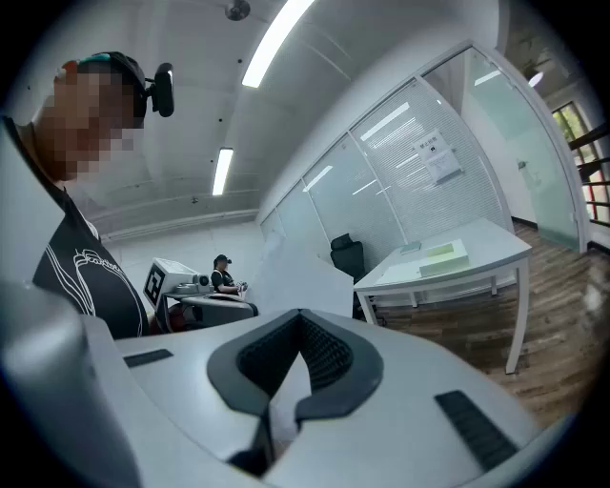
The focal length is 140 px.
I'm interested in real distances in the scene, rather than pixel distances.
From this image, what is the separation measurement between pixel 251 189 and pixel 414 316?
14.907 feet

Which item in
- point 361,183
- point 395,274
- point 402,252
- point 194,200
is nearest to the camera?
point 395,274

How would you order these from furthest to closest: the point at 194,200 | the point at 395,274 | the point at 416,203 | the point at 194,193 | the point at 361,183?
1. the point at 194,193
2. the point at 194,200
3. the point at 361,183
4. the point at 416,203
5. the point at 395,274

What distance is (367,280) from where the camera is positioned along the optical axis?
0.981 meters

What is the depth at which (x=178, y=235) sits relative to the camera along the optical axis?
314.5cm

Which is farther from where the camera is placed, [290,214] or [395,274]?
[290,214]

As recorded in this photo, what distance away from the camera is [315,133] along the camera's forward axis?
2.065 meters

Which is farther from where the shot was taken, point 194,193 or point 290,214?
point 194,193

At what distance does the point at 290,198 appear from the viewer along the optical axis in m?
2.930

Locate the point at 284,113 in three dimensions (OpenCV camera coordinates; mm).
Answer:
(-368, -2470, 2250)

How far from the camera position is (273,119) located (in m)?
2.297

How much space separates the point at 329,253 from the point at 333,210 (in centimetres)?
72.9

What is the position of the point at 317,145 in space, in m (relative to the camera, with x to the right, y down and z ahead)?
(0.233, -1.554, 2.082)

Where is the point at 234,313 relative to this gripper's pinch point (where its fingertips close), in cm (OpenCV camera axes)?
(-8.2, 4.0, 5.8)

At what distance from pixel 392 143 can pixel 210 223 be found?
440.1cm

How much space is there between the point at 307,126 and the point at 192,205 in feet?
11.396

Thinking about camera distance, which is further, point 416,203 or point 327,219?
point 327,219

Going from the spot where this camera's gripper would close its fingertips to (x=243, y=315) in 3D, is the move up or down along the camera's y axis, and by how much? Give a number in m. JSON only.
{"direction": "down", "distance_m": 0.044}

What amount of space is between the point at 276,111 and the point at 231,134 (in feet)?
3.264

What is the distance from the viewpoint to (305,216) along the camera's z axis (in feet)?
8.844

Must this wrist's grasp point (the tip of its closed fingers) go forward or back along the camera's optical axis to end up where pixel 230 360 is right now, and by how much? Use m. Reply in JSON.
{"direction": "back", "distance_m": 0.057}

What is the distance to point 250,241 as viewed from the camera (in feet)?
13.251

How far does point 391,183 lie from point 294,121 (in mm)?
2217

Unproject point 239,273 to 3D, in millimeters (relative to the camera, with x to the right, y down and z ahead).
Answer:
(-1709, 862, 3631)

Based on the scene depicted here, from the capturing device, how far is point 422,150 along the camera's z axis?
3.589 ft

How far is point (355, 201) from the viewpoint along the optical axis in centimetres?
187.4

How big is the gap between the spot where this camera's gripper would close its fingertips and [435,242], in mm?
1492
